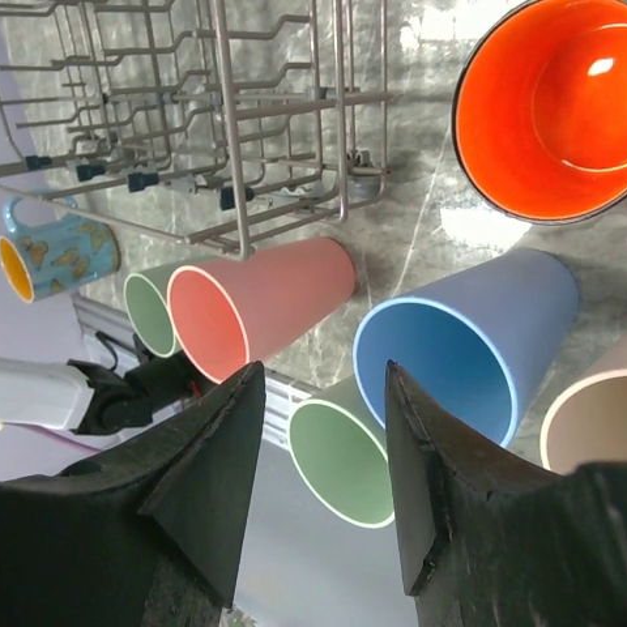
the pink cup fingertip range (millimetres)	179
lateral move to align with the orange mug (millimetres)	127 right
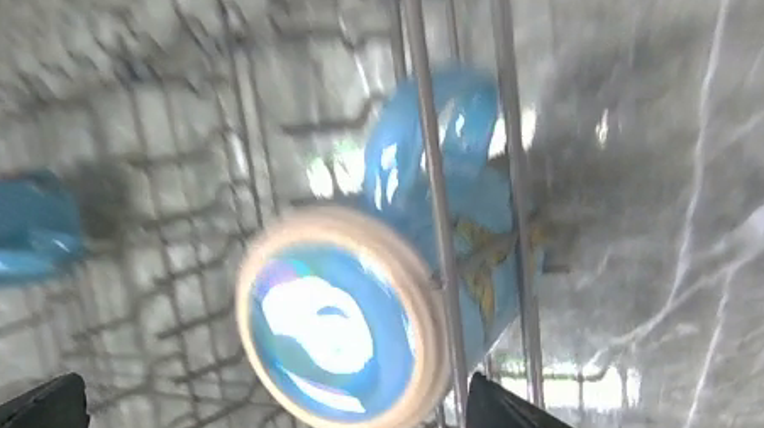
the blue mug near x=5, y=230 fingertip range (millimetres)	340
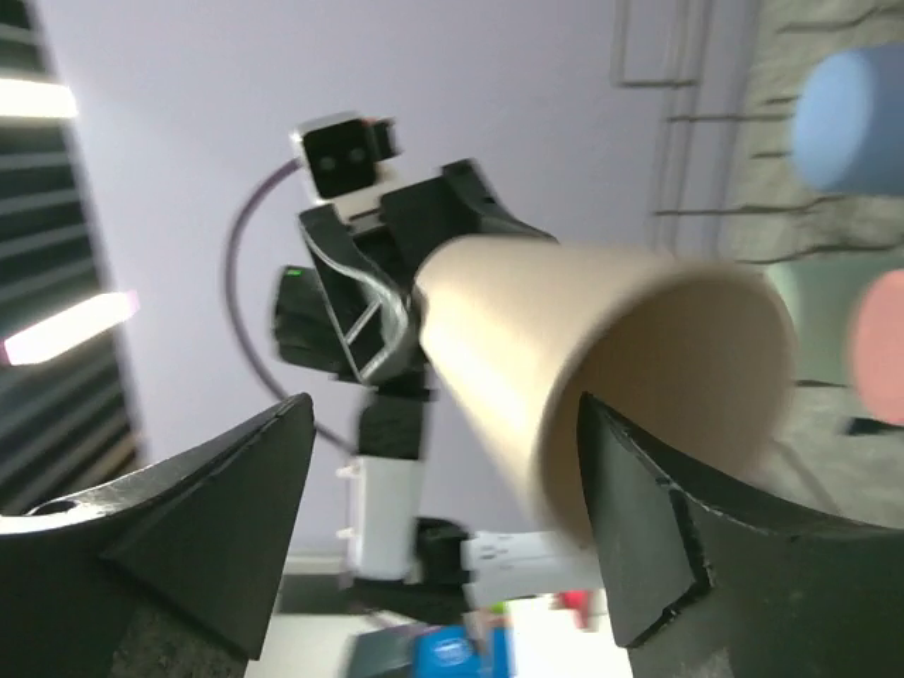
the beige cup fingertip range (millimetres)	33
